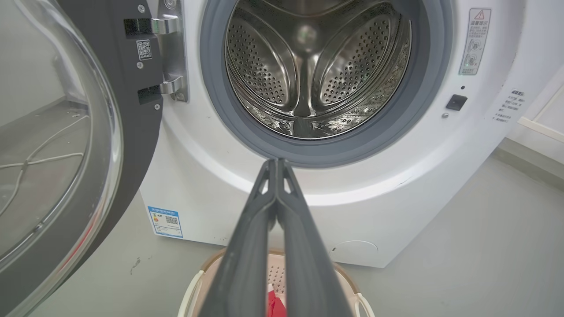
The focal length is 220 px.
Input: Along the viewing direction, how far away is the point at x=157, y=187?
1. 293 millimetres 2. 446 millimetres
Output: 2. 446 millimetres
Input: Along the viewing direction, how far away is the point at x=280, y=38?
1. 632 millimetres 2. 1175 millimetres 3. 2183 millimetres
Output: 1. 632 millimetres
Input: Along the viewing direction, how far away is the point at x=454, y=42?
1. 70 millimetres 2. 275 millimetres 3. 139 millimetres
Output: 2. 275 millimetres
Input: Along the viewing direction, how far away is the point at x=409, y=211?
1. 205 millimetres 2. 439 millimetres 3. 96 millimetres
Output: 2. 439 millimetres
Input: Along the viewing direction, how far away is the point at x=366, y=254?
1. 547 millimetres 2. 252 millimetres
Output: 1. 547 millimetres
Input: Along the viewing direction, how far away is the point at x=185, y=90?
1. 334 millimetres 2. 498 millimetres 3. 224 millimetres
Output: 1. 334 millimetres
